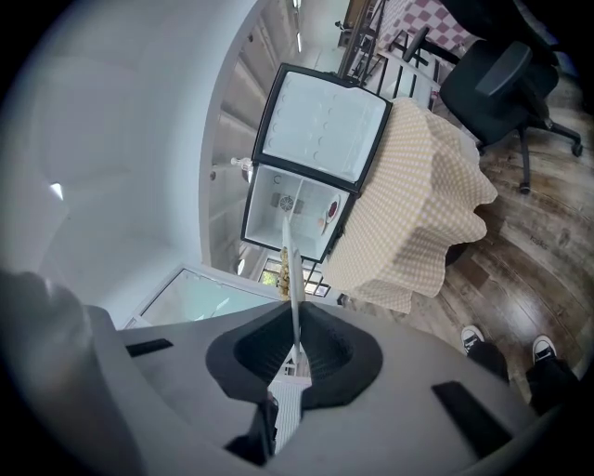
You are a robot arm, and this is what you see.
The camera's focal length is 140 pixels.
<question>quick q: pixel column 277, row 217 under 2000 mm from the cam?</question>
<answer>yes</answer>
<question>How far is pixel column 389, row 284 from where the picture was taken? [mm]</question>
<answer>421 mm</answer>
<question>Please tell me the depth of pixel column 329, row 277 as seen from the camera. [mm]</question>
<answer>705 mm</answer>
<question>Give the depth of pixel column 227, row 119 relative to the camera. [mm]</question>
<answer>2677 mm</answer>
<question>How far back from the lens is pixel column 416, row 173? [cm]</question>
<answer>28.2 cm</answer>
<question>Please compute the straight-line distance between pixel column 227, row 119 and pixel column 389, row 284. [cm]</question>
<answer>438.2 cm</answer>
